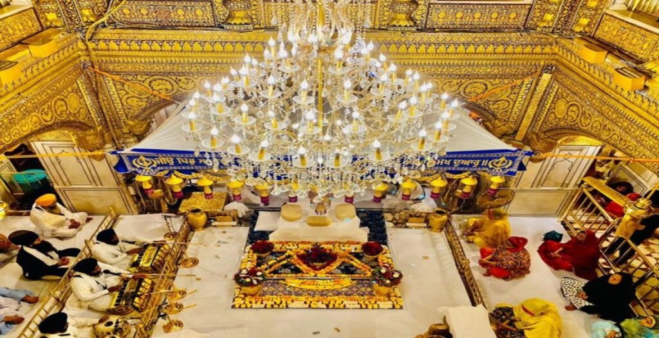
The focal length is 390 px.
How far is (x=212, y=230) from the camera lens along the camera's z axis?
696cm

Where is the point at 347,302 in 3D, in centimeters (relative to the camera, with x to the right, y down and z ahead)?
(27, 195, 561)

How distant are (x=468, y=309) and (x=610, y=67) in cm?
364

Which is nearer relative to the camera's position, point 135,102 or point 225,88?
point 225,88

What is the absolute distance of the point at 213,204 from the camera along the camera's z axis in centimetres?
770

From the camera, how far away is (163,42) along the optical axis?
226 inches

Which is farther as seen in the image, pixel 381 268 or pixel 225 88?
pixel 381 268

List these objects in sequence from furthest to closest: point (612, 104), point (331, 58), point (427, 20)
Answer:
point (427, 20)
point (612, 104)
point (331, 58)

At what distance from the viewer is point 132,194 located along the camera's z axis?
751 centimetres

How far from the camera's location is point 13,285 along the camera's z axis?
598 cm

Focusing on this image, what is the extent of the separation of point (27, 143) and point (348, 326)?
7.17 m

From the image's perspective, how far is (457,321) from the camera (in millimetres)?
5047

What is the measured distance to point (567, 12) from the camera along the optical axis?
18.8 ft

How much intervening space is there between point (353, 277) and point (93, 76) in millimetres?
5108

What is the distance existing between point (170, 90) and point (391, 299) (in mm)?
4743

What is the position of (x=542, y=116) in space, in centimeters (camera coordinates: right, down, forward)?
(350, -86, 635)

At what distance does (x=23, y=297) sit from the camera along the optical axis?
5648 millimetres

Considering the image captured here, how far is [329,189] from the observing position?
395 cm

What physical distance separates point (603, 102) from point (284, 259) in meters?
5.07

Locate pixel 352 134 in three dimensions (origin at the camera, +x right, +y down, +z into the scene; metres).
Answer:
(0.20, -0.29, 3.25)

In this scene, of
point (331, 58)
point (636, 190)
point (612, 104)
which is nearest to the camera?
point (331, 58)

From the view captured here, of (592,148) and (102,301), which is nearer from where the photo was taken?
(102,301)

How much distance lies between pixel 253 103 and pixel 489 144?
3360mm
